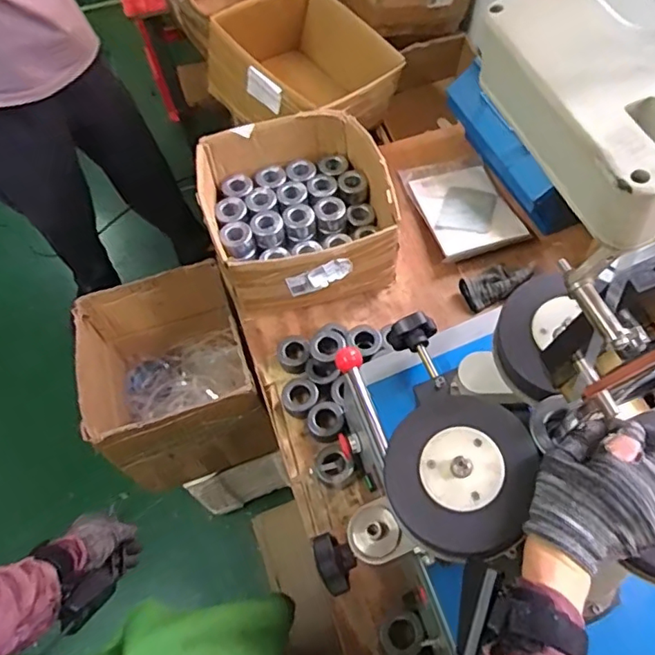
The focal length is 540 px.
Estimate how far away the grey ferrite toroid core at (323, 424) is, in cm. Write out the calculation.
Opposite edges: (325, 400), (325, 442)
Physical size ≈ 7.0 cm
Apparent size = 442 − 400 = 42 px
Distance from the camera = focal length × physical size / apparent size = 540 × 7.0 / 42 = 90.0 cm
